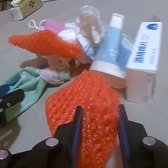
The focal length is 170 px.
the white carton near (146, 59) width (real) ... 3.1cm
